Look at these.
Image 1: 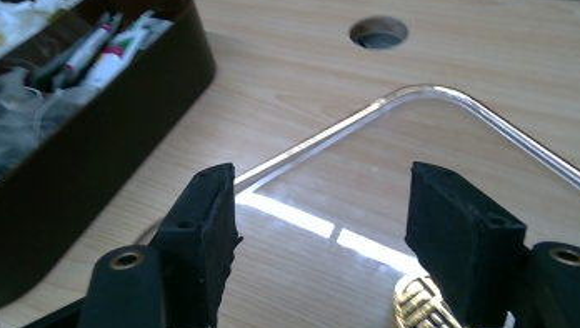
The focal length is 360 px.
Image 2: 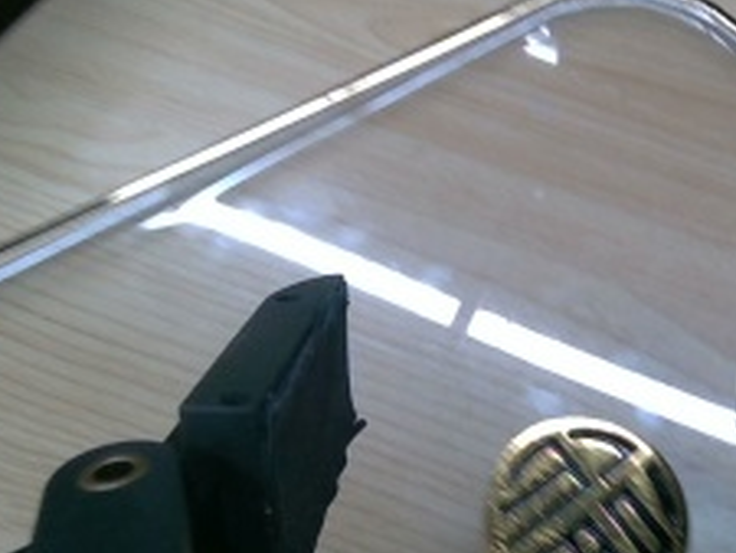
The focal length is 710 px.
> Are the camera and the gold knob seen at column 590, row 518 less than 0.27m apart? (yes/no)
yes
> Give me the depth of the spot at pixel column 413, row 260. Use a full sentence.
The spot at pixel column 413, row 260 has a depth from the camera of 0.172m.
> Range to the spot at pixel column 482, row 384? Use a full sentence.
From the lens, the spot at pixel column 482, row 384 is about 0.154m away.
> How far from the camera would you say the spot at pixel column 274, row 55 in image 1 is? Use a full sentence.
From where the picture was taken, the spot at pixel column 274, row 55 in image 1 is about 0.311m away.
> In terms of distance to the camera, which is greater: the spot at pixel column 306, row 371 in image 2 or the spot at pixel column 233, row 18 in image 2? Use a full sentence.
Of the spot at pixel column 306, row 371 in image 2 and the spot at pixel column 233, row 18 in image 2, the one farther from the camera is the spot at pixel column 233, row 18 in image 2.
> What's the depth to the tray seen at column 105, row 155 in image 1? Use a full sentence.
Looking through the camera, the tray seen at column 105, row 155 in image 1 is about 0.223m away.
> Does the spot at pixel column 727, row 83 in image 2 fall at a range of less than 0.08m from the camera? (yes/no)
no
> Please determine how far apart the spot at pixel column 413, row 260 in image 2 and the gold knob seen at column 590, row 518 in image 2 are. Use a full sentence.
Taking depth into account, the spot at pixel column 413, row 260 in image 2 and the gold knob seen at column 590, row 518 in image 2 are 0.078m apart.
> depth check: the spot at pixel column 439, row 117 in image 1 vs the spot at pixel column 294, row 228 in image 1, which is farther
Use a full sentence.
Comparing the spot at pixel column 439, row 117 in image 1 with the spot at pixel column 294, row 228 in image 1, the object at greater depth is the spot at pixel column 439, row 117 in image 1.
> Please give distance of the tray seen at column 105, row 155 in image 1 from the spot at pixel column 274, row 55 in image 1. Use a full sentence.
Between the tray seen at column 105, row 155 in image 1 and the spot at pixel column 274, row 55 in image 1, the distance is 0.160m.
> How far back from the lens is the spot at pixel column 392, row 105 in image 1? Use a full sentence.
By my estimate, the spot at pixel column 392, row 105 in image 1 is 0.257m from the camera.
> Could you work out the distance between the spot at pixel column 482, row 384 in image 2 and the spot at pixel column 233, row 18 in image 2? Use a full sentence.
The spot at pixel column 482, row 384 in image 2 and the spot at pixel column 233, row 18 in image 2 sit about 0.139m from each other.
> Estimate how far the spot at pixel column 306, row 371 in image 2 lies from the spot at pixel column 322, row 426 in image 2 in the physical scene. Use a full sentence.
A string stretched from the spot at pixel column 322, row 426 in image 2 to the spot at pixel column 306, row 371 in image 2 would measure 0.011m.
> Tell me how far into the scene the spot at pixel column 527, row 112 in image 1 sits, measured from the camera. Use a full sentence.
The camera depth at the spot at pixel column 527, row 112 in image 1 is 0.238m.
